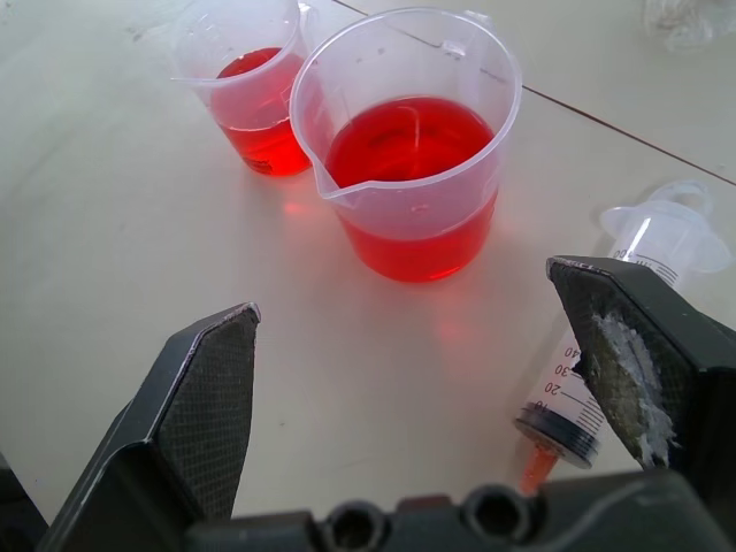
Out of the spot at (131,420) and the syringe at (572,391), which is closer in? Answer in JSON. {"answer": "spot at (131,420)"}
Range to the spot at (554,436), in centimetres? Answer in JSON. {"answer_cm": 18.2}
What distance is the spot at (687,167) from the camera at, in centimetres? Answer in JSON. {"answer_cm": 25.1}
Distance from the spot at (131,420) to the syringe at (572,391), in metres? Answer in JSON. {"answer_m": 0.180}
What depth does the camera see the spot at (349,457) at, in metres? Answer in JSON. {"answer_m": 0.215}
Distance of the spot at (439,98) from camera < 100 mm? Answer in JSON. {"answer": false}
